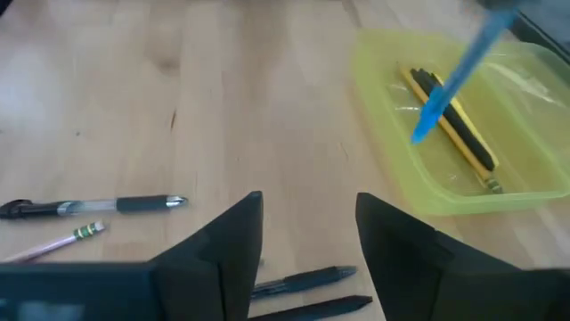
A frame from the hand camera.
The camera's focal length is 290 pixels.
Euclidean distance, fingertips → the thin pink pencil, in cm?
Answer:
19.1 centimeters.
